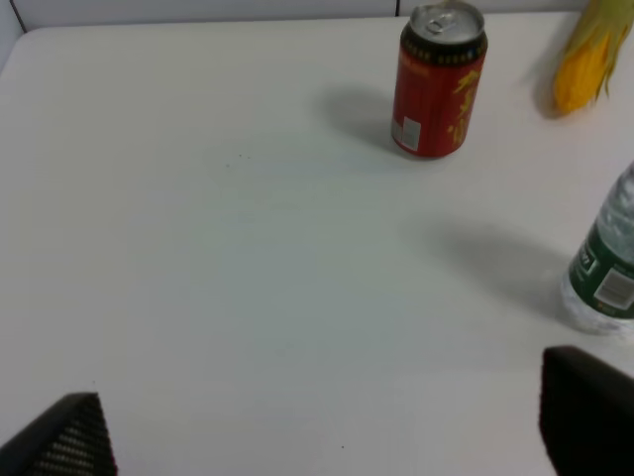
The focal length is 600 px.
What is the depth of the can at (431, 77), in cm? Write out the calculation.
Actual size ≈ 5.9 cm
Endpoints: (397, 74), (478, 82)
Size in pixels = sqrt((478 - 397)^2 + (82 - 74)^2) = 81 px
Distance = focal length * actual size / size in pixels = 600 * 5.9 / 81 = 43.7 cm
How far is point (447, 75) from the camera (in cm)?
42.9
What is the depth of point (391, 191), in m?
0.48
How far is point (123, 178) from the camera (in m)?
0.48
